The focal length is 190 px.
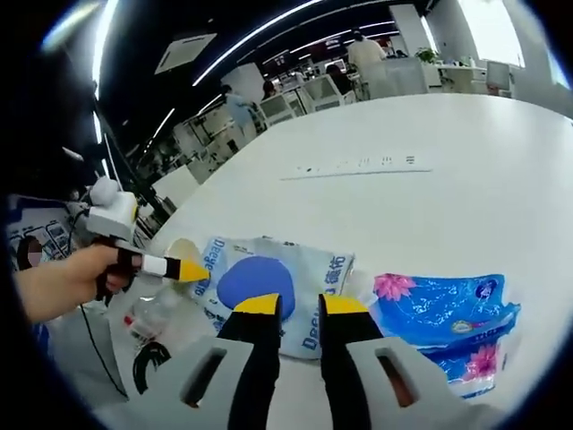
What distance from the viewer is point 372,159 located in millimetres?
312

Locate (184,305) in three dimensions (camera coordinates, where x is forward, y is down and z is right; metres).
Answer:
(0.222, 0.145, -0.169)

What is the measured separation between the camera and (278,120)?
8.977ft

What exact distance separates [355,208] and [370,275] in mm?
101

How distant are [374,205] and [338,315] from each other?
6.92 inches

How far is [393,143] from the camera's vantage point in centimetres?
32.4

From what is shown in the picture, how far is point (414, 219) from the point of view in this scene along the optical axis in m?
0.18

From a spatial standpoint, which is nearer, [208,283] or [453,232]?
[453,232]

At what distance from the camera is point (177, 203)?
1.70 m

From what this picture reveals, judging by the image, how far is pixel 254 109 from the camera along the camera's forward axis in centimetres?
316.6

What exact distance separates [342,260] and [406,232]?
0.08 metres

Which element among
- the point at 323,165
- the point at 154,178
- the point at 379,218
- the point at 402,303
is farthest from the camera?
the point at 154,178

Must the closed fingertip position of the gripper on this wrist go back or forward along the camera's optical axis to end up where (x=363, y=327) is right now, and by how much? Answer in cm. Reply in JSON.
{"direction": "back", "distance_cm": 5.7}

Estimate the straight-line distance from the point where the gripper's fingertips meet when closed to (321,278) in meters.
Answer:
0.04

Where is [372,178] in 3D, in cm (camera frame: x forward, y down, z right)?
(27.1, -4.7, 11.6)

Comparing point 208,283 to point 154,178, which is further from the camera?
point 154,178

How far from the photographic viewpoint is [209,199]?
0.51 m

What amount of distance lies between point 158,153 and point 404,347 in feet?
18.59

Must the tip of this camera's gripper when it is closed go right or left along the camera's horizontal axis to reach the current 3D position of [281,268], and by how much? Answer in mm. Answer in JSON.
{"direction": "left", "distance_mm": 27}

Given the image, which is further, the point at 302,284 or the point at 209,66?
the point at 209,66

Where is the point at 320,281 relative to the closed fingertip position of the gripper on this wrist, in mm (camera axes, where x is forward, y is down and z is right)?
(36, 11, 11)

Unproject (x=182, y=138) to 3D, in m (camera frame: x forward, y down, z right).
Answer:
(4.138, -1.903, -3.070)

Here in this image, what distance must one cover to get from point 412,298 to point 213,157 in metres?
4.83

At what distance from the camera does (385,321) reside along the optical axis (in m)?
0.11

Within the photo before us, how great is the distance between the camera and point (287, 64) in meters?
2.65

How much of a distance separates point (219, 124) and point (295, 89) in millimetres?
2459

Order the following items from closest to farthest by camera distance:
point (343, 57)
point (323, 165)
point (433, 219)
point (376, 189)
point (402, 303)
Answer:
point (402, 303) < point (433, 219) < point (376, 189) < point (323, 165) < point (343, 57)
